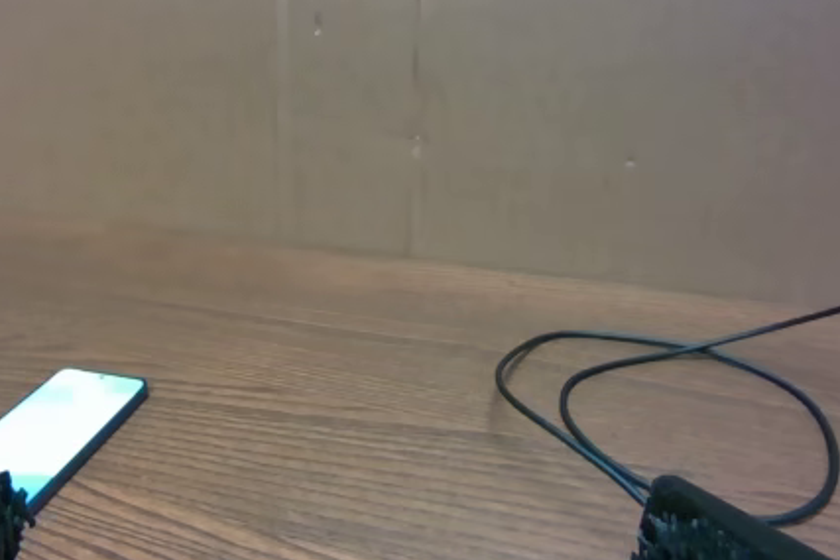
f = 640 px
The phone seen at <46, 439> is on the left or the right of the end effector? left
how much further does the gripper need to advance to be level with the phone seen at <46, 439> 24.5cm
